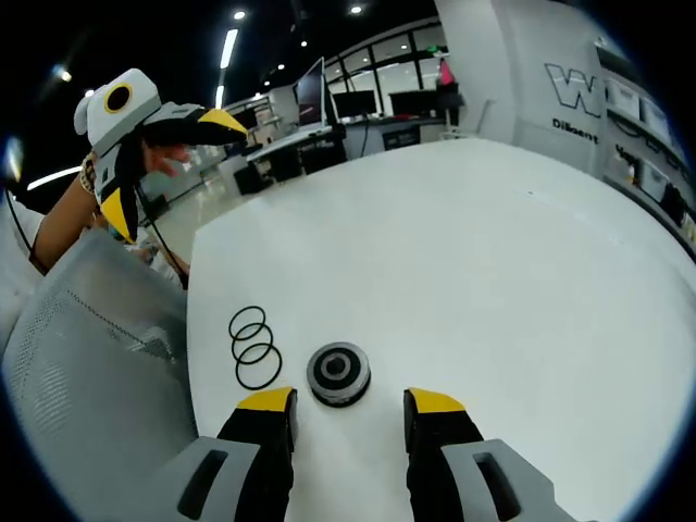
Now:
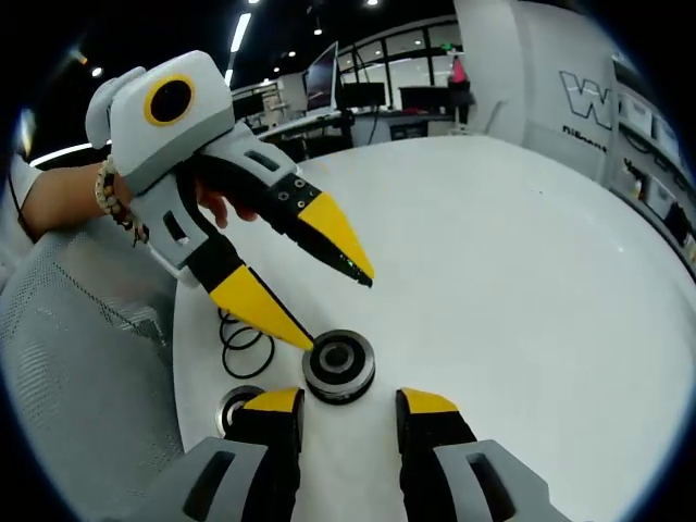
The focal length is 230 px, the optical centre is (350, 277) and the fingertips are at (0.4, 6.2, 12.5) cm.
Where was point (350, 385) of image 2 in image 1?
[349, 389]
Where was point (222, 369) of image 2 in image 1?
[236, 382]
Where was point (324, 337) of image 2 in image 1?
[324, 350]
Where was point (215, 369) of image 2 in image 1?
[230, 383]
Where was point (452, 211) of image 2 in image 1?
[443, 221]
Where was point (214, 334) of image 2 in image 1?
[227, 351]
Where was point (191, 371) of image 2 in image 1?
[206, 386]
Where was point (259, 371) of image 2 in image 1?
[269, 382]
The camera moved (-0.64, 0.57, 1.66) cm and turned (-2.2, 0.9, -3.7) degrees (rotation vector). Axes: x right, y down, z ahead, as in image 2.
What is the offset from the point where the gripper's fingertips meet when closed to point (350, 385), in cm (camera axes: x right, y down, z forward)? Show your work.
Same point in image 1: (349, 389)
Lens distortion: small
Corrected for the turn = (349, 389) rotated by (2.2, -0.9, 3.7) degrees = (339, 378)
Disparity in x = 339 − 350 = -11 px
Pixels from centre = 339 − 350 = -11 px
Depth = (focal length × move right − pixels from centre × move ahead) / disparity = (230 × (-0.64) − (-11) × 1.66) / (-11) = (-147.2 − (-18.26)) / (-11) = -128.94 / (-11) = 11.7 cm
Right of the camera ≈ 0.0 cm
Down from the camera ≈ 6.0 cm
From the fingertips = (right, down, depth) − fingertips = (0.0, 6.0, 11.7) − (0.4, 6.2, 12.5) = (-0.4, -0.2, -0.8) cm
Would the fingertips close on that exact spot? yes
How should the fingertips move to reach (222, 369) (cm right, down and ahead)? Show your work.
Same point in image 1: (236, 382)
Lens distortion: too large to triangulate
Estimated depth ≈ 14.1 cm
Right of the camera ≈ -9.5 cm
Down from the camera ≈ 6.8 cm
From the fingertips = (right, down, depth) − fingertips = (-9.5, 6.8, 14.1) − (0.4, 6.2, 12.5) = (-9.9, 0.6, 1.6) cm
Would the fingertips close on that exact spot? no
